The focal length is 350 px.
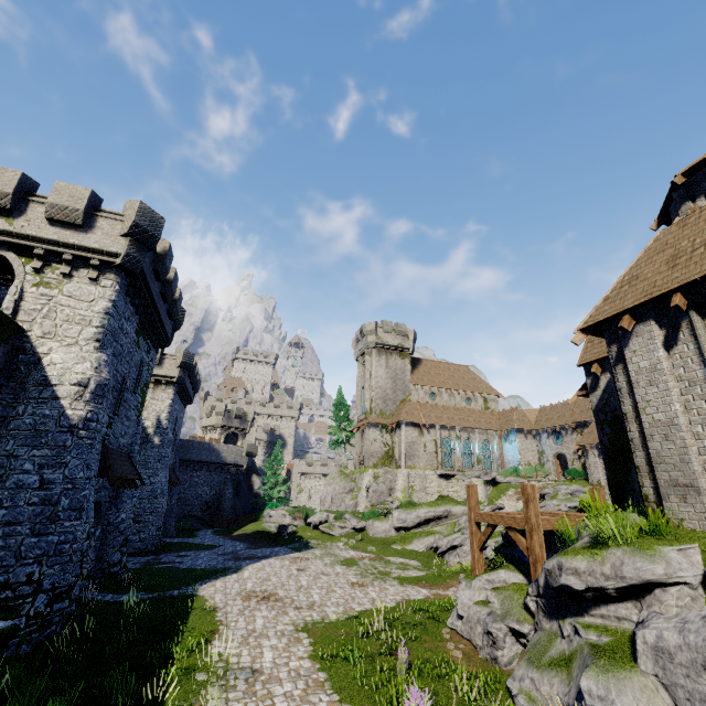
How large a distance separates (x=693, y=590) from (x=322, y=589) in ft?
49.0

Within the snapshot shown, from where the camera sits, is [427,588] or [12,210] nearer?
[12,210]

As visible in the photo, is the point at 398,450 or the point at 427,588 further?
the point at 398,450

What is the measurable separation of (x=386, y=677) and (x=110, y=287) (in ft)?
56.8

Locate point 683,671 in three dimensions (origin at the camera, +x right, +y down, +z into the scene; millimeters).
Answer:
(5341, 5145, 5707)

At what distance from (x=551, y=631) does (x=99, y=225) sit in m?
21.7

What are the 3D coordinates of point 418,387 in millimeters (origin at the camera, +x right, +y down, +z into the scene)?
(9349, 4950, 50281)

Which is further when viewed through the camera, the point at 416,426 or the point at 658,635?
the point at 416,426

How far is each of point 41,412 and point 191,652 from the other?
9.58 m

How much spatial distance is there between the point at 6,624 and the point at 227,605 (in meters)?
7.00

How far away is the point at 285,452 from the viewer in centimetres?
7600

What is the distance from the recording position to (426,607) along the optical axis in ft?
47.6

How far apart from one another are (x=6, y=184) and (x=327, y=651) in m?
21.2

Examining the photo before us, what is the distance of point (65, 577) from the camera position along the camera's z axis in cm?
1208

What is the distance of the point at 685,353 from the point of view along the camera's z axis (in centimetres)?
930

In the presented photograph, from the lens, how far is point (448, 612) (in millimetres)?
14531

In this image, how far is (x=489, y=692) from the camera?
29.1 ft

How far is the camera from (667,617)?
6.48 meters

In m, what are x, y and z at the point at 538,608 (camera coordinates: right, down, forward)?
(5.19, 7.13, 9.86)

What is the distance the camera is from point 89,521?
1327cm

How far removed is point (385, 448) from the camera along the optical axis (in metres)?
45.8

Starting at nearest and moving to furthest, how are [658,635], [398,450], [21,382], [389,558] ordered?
[658,635] < [21,382] < [389,558] < [398,450]

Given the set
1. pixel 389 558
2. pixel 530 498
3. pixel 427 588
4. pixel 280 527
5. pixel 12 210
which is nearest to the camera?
pixel 530 498
